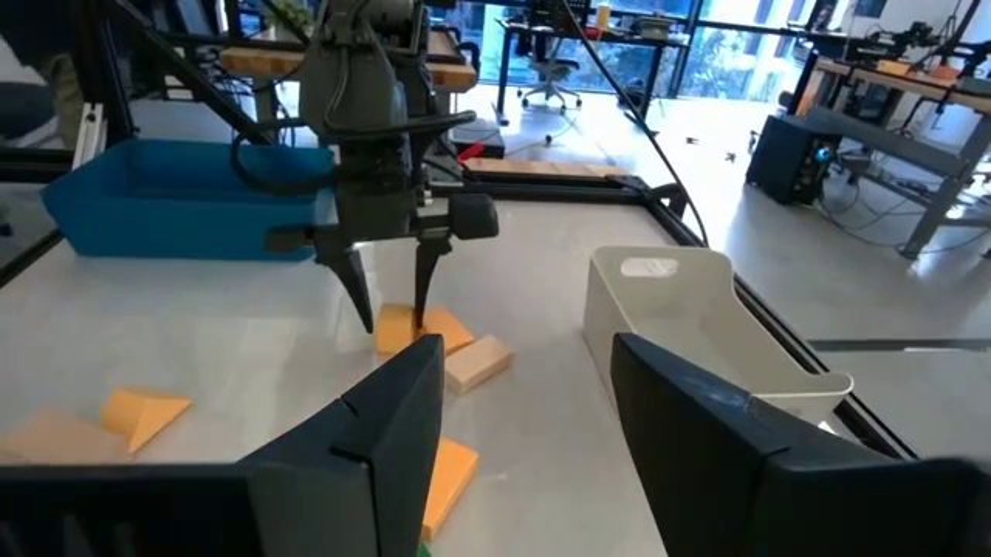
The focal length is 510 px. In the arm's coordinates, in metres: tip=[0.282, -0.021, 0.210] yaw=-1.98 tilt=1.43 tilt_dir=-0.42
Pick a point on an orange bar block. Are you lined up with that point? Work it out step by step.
Orange bar block: pixel (53, 440)
Where the gripper would land if lowered vertically: below the picture
Gap right in the picture ≈ -0.250 m
Gap up in the picture ≈ 0.125 m
Picture right, in the arm's axes = (cos(yaw), sin(yaw)) = (cos(-1.98), sin(-1.98)) = (-0.398, -0.917)
Picture up, in the arm's axes = (-sin(yaw), cos(yaw)) = (0.917, -0.398)
Move = gap right × picture right + gap up × picture up = -0.250 × (-0.398, -0.917) + 0.125 × (0.917, -0.398) = (0.214, 0.179) m
Goal = tip + move = (0.282, -0.021) + (0.214, 0.179) = (0.496, 0.158) m
Distance to move = √(0.214² + 0.179²) = 0.279 m
Lined up (within 0.02 m)? 0.279 ≥ 0.02, so no
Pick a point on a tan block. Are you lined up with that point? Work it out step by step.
Tan block: pixel (483, 358)
Where the gripper would land if lowered vertically: below the picture
Gap right in the picture ≈ 0.000 m
Gap up in the picture ≈ 0.251 m
Picture right, in the arm's axes = (cos(yaw), sin(yaw)) = (cos(-1.98), sin(-1.98)) = (-0.398, -0.917)
Picture up, in the arm's axes = (-sin(yaw), cos(yaw)) = (0.917, -0.398)
Move = gap right × picture right + gap up × picture up = 0.000 × (-0.398, -0.917) + 0.251 × (0.917, -0.398) = (0.230, -0.100) m
Goal = tip + move = (0.282, -0.021) + (0.230, -0.100) = (0.512, -0.121) m
Distance to move = √(0.230² + (-0.100)²) = 0.251 m
Lined up (within 0.02 m)? 0.251 ≥ 0.02, so no
